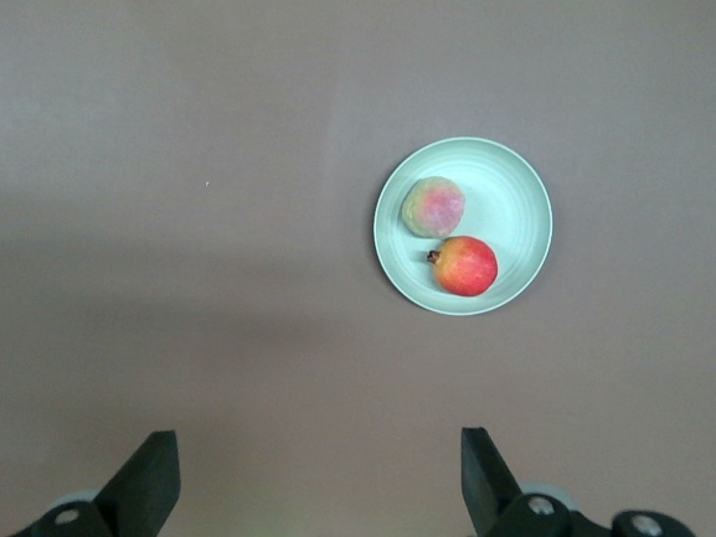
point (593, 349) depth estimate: 64.8 centimeters
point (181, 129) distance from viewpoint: 61.6 centimeters
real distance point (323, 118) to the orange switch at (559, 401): not in this picture
